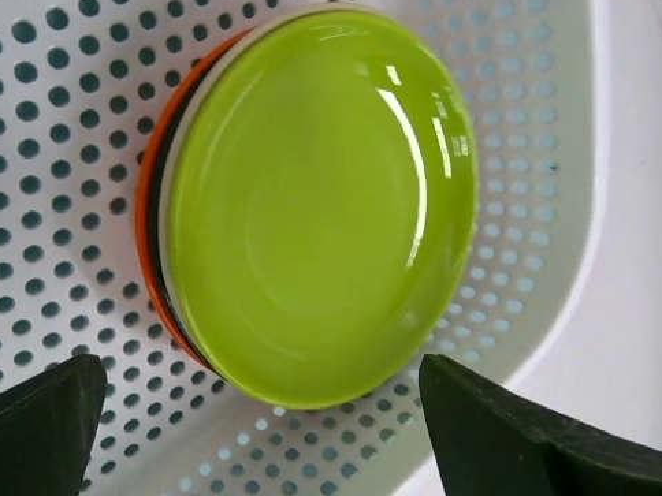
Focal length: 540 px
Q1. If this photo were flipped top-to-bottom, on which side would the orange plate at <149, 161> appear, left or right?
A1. Left.

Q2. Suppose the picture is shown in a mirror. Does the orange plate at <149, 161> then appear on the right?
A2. Yes.

